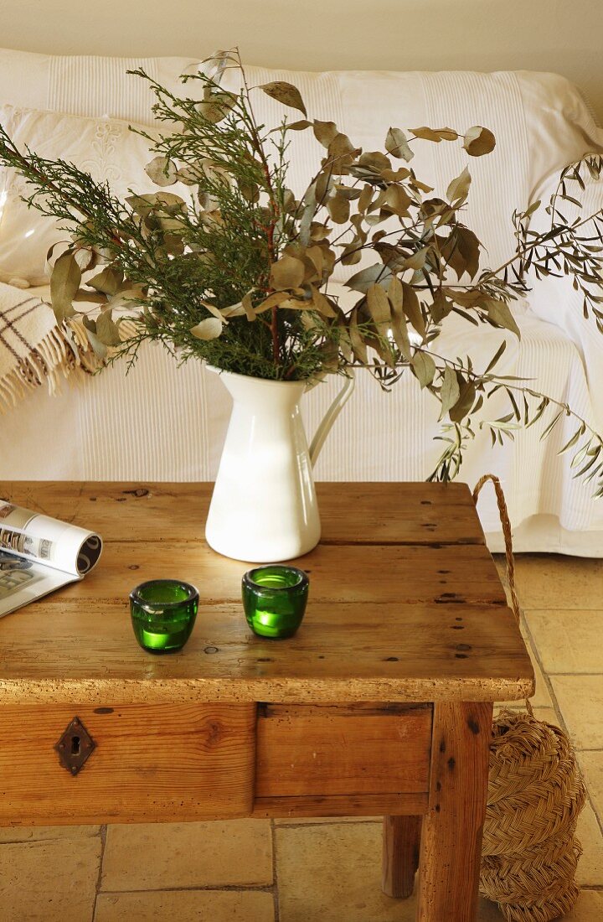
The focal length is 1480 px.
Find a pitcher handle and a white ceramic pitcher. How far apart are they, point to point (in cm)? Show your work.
Pitcher handle: pixel (332, 416), depth ≈ 181.2 cm
White ceramic pitcher: pixel (268, 472), depth ≈ 173.8 cm
Offset in the image plane ≈ 10.2 cm
Depth offset = 181.2 - 173.8 = 7.4 cm
Straight-line distance = sqrt(offset in the image plane^2 + depth offset^2) = sqrt(10.2^2 + 7.4^2) = 12.6 cm
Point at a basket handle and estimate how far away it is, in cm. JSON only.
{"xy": [507, 546], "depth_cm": 204.9}
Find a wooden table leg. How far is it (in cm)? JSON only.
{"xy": [399, 854], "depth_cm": 195.9}
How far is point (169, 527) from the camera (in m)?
1.861
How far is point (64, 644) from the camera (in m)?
1.569
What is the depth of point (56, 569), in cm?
171.8
